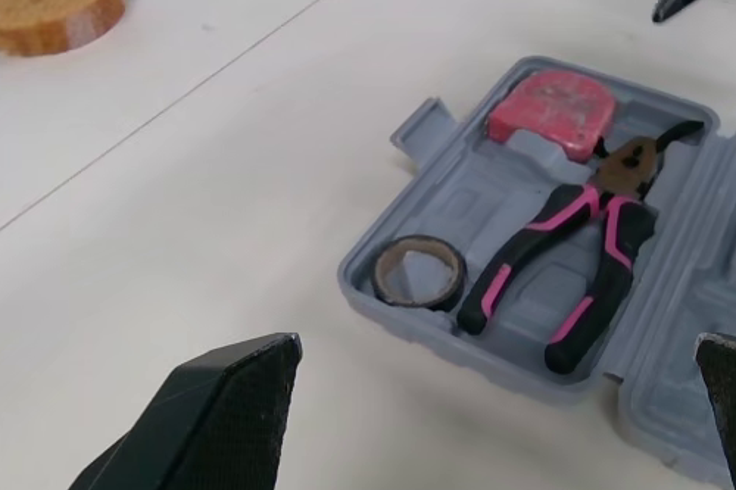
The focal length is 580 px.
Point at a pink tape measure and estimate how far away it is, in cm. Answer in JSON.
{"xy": [555, 105], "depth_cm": 31.7}
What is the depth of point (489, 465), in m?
0.218
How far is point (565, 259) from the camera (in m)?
0.271
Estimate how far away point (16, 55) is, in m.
0.396
